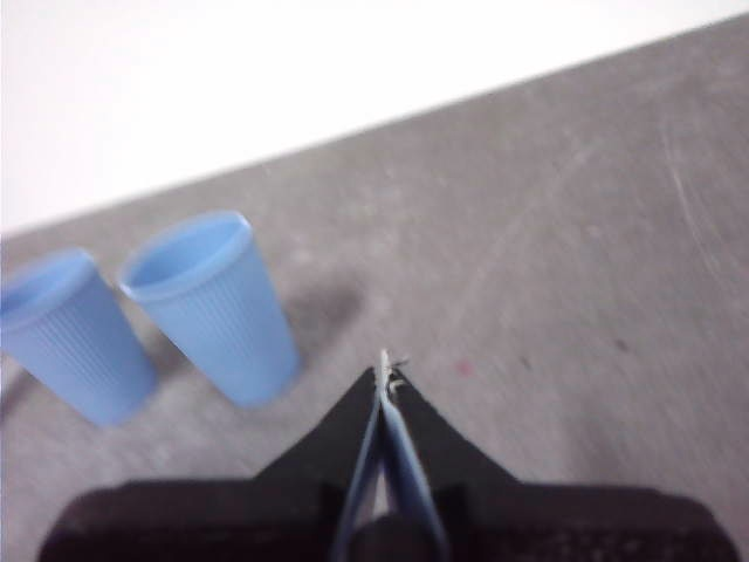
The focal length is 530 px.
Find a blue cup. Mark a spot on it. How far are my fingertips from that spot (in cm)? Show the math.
Where the fingertips would meet: pixel (383, 381), depth: about 13.4 cm
Blue cup: pixel (66, 330), depth: about 34.2 cm
Ahead = object depth - fingertip depth = 34.2 - 13.4 = 20.8 cm
Right of the fingertips: about -20.5 cm
Down from the fingertips: about 0.7 cm
Total distance = sqrt(ahead^2 + right^2 + down^2) = sqrt(20.8^2 + (-20.5)^2 + 0.7^2) = 29.2 cm
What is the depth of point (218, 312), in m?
0.31
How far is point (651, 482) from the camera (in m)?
0.23
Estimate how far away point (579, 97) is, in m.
0.59
